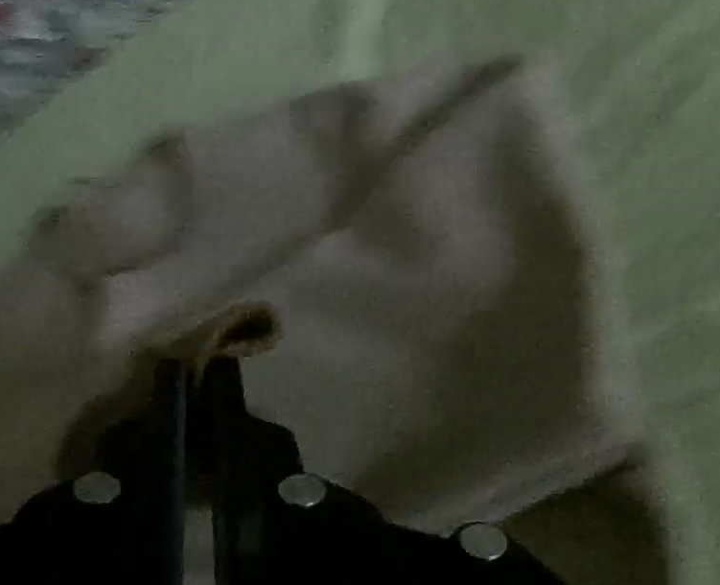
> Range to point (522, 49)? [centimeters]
About 24.6 centimeters
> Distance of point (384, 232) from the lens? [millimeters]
About 250 millimeters
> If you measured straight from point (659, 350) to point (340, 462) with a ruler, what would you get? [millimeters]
About 119 millimeters
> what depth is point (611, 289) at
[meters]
About 0.178 meters
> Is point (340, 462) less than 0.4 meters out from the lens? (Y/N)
Y
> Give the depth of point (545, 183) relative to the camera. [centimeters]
About 21.2 centimeters
